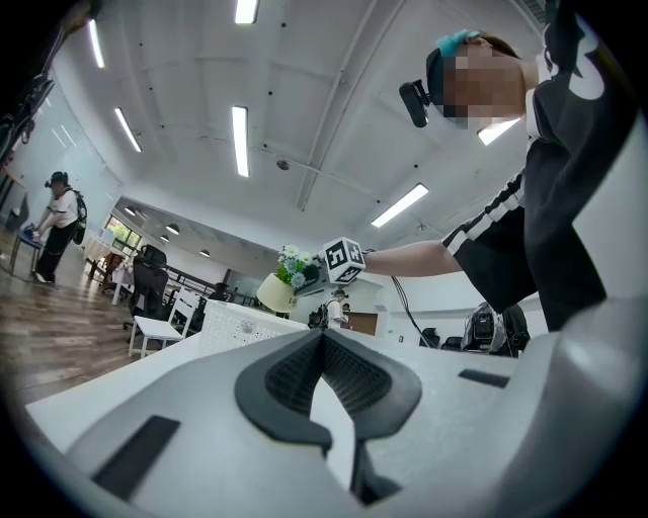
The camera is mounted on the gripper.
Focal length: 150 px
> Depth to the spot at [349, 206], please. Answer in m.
3.358m
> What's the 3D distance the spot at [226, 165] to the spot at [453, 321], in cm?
573.8cm
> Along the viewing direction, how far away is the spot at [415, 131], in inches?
61.3in
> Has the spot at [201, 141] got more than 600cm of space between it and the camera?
no
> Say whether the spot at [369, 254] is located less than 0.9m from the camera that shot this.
yes
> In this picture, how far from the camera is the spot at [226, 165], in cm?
290.1cm
